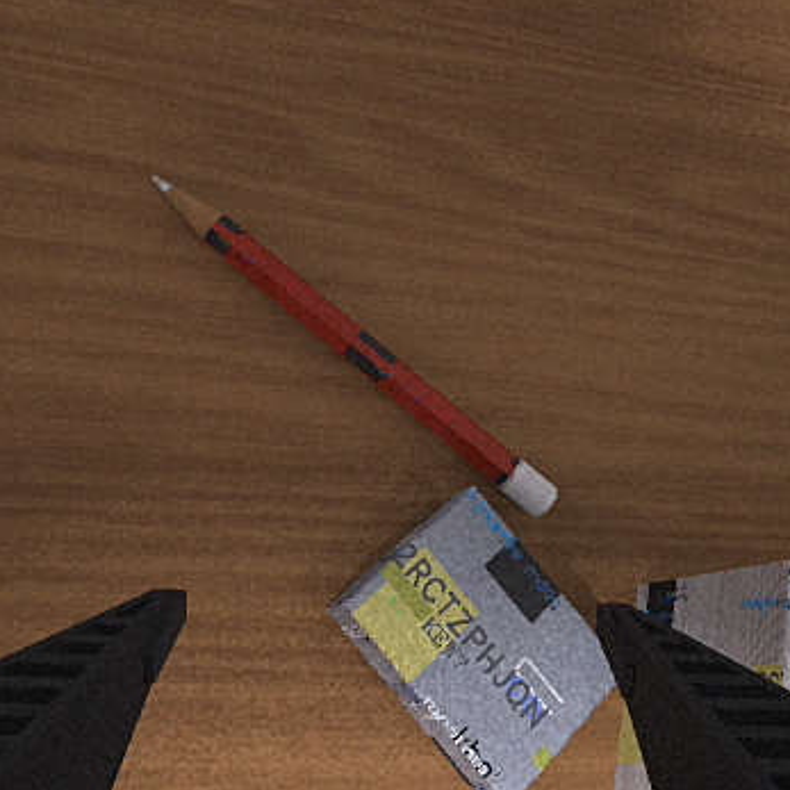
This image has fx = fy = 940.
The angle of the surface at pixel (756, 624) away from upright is 0 deg.
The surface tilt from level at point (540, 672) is 0 deg.
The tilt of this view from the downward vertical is 23 deg.
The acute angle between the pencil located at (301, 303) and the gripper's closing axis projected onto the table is 35 deg.
